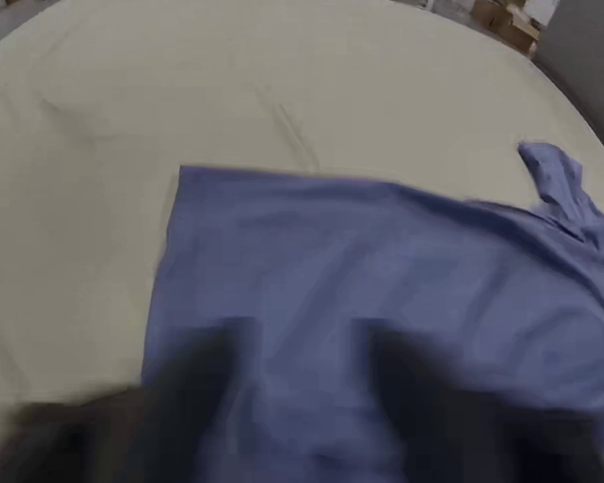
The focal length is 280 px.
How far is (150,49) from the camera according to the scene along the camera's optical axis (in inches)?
13.49

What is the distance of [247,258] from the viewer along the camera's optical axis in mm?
209

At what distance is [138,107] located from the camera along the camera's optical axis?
10.79 inches

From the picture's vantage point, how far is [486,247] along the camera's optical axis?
24.5cm

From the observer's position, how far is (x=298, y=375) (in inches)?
5.86

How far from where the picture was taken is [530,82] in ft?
1.882

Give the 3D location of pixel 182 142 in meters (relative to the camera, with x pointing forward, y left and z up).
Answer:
(0.258, 0.121, 0.097)

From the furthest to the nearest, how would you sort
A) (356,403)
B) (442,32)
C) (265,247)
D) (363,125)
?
(442,32), (363,125), (265,247), (356,403)

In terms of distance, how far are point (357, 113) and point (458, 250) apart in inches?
7.91

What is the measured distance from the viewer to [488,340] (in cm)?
17.5

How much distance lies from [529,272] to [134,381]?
1.187 feet

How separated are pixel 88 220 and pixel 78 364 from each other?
0.121 m

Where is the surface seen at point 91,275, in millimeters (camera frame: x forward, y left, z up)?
(183, 163, -33)

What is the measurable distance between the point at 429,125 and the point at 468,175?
90 millimetres

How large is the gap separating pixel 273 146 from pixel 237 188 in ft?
0.220

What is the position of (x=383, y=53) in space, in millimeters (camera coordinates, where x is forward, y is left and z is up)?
(431, -152, 343)

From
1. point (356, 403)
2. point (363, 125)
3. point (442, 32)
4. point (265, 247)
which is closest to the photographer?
point (356, 403)

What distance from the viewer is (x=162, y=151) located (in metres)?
0.249

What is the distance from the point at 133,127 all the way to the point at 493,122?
533mm

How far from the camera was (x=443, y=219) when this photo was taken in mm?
252

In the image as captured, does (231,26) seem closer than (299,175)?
No

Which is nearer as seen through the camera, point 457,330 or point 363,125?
point 457,330

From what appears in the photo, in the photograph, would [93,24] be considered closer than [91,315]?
No
